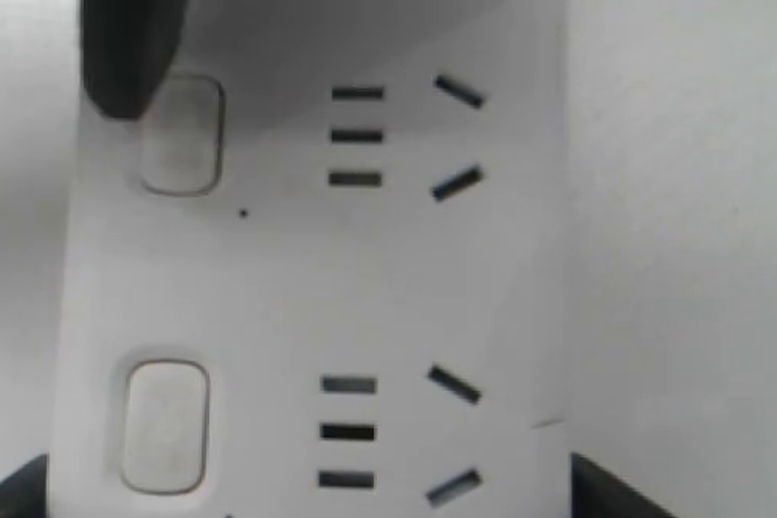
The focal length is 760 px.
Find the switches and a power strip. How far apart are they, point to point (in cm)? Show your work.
Switches: at (179, 137), depth ≈ 10.6 cm
Power strip: at (309, 310), depth ≈ 10.0 cm
Offset in the image plane ≈ 3.0 cm
Depth offset = 10.6 - 10.0 = 0.6 cm
Total distance = √(offset in the image plane² + depth offset²) = √(3.0² + 0.6²) = 3.1 cm
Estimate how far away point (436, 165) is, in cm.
10.4
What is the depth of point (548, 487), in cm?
9.6
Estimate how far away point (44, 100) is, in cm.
13.8
